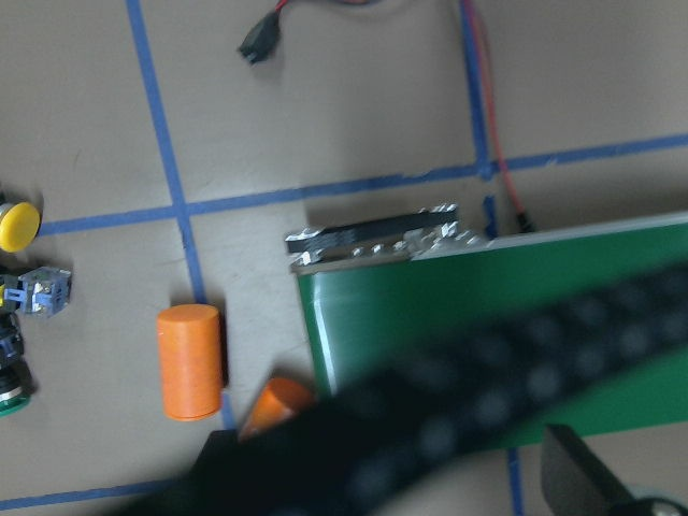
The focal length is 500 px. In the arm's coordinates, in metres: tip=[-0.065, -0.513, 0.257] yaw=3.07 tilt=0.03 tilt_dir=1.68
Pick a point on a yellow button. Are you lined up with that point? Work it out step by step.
Yellow button: at (19, 223)
Going straight down, the gripper lands at: (385, 438)
Gap right in the image ≈ -0.256 m
Gap up in the image ≈ 0.058 m
Image right, in the arm's axes = (cos(yaw), sin(yaw)) = (cos(3.07), sin(3.07)) = (-0.997, 0.072)
Image up, in the arm's axes = (-sin(yaw), cos(yaw)) = (-0.072, -0.997)
Move = gap right * image right + gap up * image up = -0.256 * (-0.997, 0.072) + 0.058 * (-0.072, -0.997) = (0.251, -0.076) m
Target = tip + move = (-0.065, -0.513) + (0.251, -0.076) = (0.186, -0.589) m
Distance to move = sqrt(0.251^2 + (-0.076)^2) = 0.262 m
Lined up (within 0.02 m)? 0.262 >= 0.02, so no
